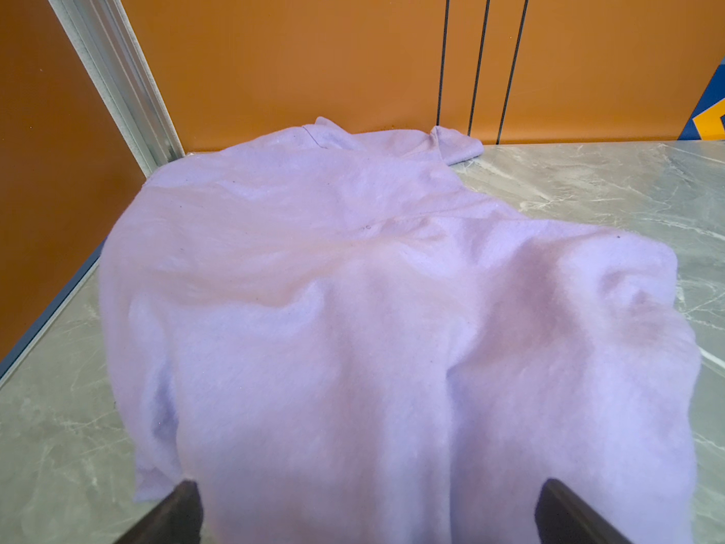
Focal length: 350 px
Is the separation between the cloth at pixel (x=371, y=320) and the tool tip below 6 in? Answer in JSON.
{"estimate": true}
